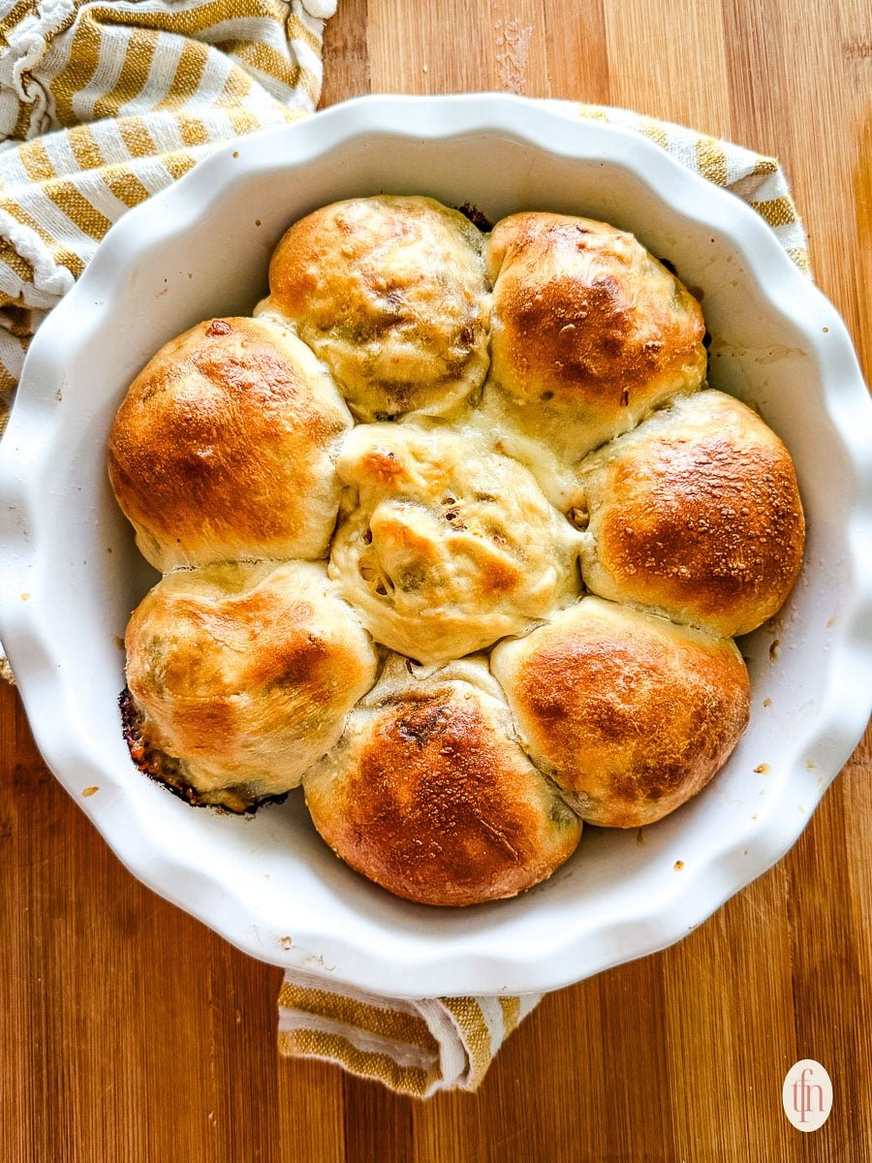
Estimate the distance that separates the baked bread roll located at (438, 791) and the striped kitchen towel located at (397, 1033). around 11.8 centimetres
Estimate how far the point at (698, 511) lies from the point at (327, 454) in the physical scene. around 11.6 centimetres
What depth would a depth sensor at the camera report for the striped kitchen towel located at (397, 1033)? around 52.6 centimetres
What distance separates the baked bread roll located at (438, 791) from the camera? around 45.7 centimetres
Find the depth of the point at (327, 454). around 46.7 centimetres
